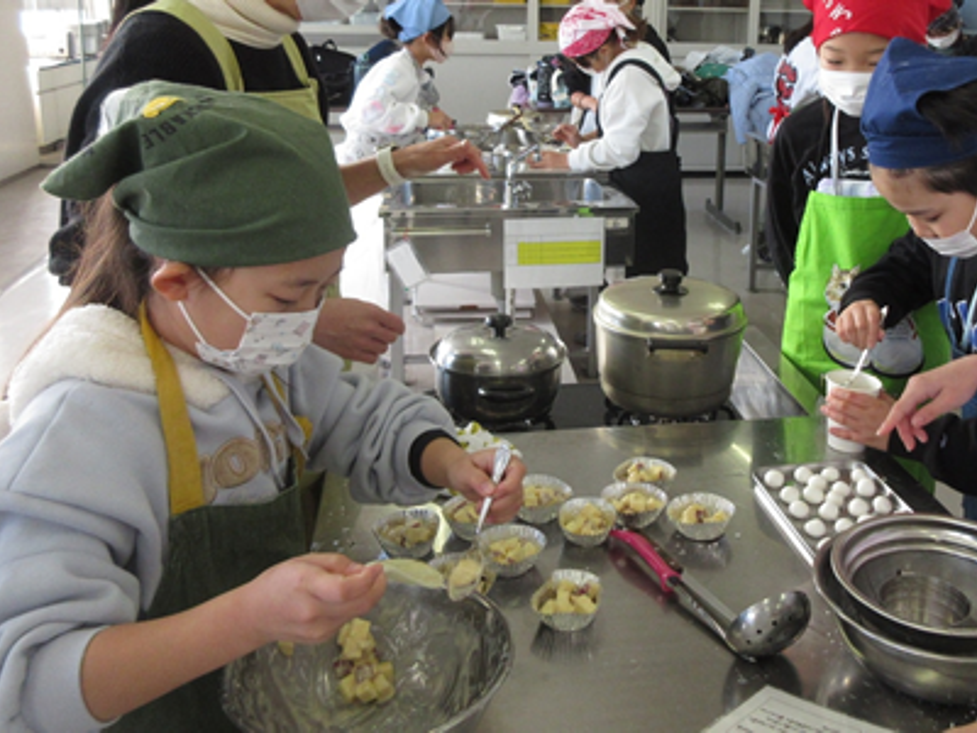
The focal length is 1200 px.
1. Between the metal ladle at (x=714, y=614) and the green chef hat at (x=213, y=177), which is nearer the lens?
Looks like the green chef hat.
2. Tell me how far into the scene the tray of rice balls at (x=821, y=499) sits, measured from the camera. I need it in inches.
Maybe 58.5 in.
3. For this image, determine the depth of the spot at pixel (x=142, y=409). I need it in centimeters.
It's roughly 113.9 cm from the lens.
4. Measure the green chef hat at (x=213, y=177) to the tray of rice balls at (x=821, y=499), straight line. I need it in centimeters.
Roughly 81.2 cm.
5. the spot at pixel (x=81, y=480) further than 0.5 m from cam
yes
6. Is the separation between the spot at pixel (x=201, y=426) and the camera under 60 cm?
no
